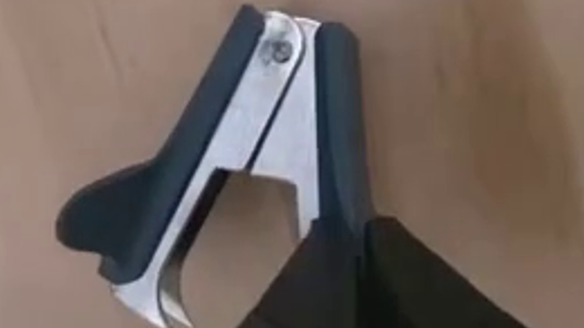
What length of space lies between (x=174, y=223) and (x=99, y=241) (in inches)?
0.57

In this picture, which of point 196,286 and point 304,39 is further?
point 196,286

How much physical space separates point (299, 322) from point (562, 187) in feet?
0.210

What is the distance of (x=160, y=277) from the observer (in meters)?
0.122

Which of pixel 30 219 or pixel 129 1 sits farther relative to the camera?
pixel 30 219

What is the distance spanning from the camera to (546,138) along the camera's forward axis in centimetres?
11.7

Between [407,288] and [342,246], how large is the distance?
0.047ft

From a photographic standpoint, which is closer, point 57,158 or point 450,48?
point 450,48

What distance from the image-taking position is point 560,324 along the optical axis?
0.124 m

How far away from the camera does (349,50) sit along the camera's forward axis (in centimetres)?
11.8

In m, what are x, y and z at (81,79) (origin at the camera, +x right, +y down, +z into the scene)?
(-0.042, -0.017, 0.144)

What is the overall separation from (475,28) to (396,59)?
0.014 m

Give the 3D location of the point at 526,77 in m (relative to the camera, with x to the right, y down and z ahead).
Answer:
(0.037, -0.014, 0.115)

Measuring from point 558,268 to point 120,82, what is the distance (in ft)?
0.284

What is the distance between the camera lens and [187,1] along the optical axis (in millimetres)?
132

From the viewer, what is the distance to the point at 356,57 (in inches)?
4.70

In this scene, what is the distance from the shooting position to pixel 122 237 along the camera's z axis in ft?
0.406

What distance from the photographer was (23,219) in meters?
0.159

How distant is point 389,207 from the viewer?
0.129 metres

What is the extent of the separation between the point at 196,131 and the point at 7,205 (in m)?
0.063

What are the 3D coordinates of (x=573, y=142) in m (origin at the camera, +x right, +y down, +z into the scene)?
(0.045, -0.003, 0.115)
